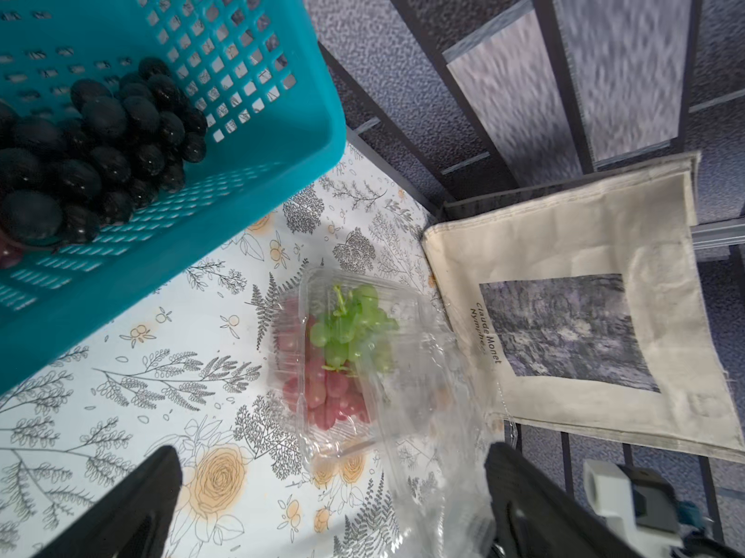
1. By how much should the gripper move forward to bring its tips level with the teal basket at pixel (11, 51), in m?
around 0.137 meters
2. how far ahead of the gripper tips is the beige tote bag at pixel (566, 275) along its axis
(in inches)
around 10.9 inches
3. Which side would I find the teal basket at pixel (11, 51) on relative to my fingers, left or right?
left
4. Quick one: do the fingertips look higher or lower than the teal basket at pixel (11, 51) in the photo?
lower
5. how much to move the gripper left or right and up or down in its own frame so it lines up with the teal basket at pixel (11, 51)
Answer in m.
0.168 meters left, 0.113 meters up
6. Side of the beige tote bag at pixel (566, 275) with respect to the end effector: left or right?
right
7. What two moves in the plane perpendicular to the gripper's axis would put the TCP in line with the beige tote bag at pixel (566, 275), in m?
0.284 meters right, 0.079 meters down
